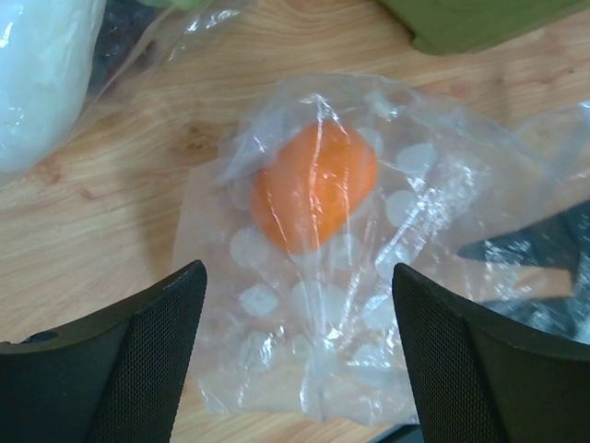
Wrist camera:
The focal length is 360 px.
### Give an estimate of the distance between the fake food at x=313, y=185 and the zip-top bag at x=433, y=175.
Roughly 137 mm

### What is the Euclidean distance between pixel x=136, y=58 and pixel x=521, y=254?
Roughly 267 mm

### Camera distance of the zip-top bag at x=433, y=175?
Roughly 286 mm

### I'd like to know the distance between pixel x=507, y=59 and pixel x=126, y=71.
Roughly 319 mm

### Which has more distance from the camera: pixel x=521, y=254 or the fake food at x=313, y=185?
Pixel x=521, y=254

### If I'm looking through this camera, how far away is pixel x=136, y=58?
Roughly 195 mm

### Please compute the straight-line distance between pixel x=65, y=148 and pixel x=348, y=372.
Roughly 245 mm

